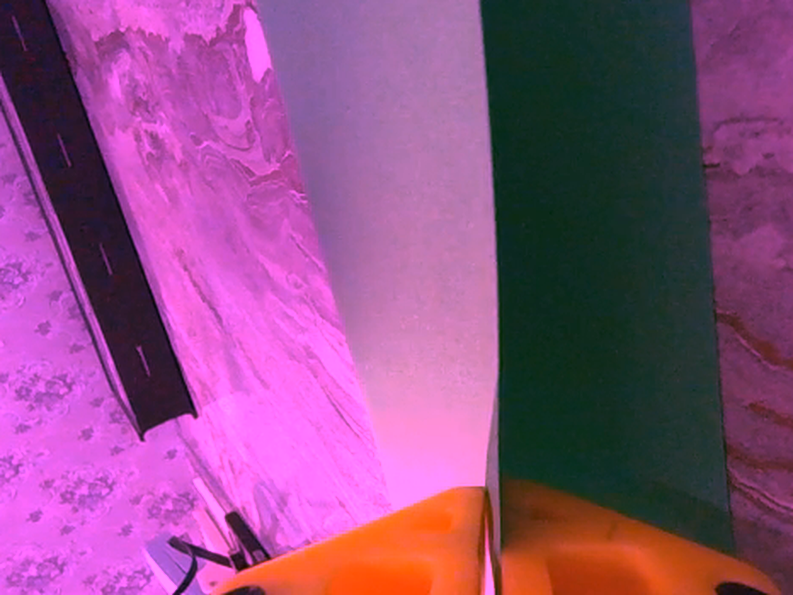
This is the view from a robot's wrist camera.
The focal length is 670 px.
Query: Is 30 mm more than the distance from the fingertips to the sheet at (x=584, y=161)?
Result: no
